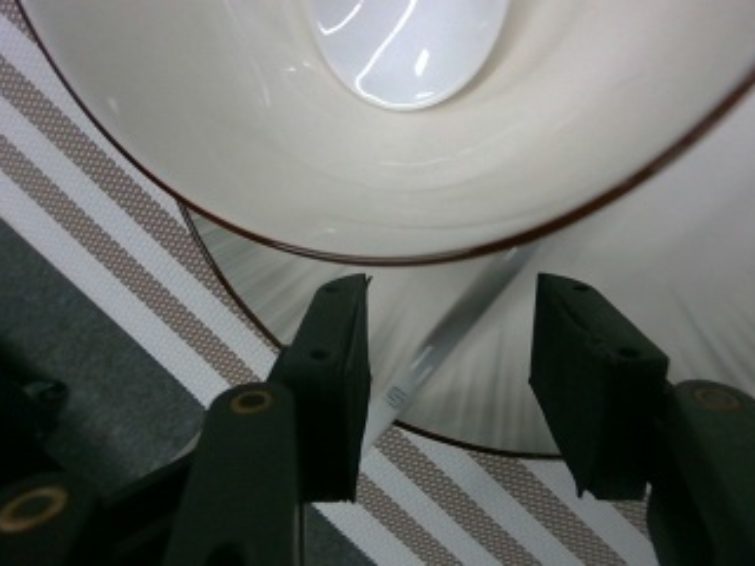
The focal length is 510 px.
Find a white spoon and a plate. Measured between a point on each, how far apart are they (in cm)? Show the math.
White spoon: pixel (406, 48), depth: about 11.0 cm
Plate: pixel (749, 255), depth: about 12.6 cm
Difference in the image plane: about 9.5 cm
Depth difference = 12.6 - 11.0 = 1.6 cm
Distance = sqrt(difference in the image plane^2 + depth difference^2) = sqrt(9.5^2 + 1.6^2) = 9.6 cm
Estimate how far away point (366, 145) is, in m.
0.12
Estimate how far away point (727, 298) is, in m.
0.13
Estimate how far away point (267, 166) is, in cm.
9.8
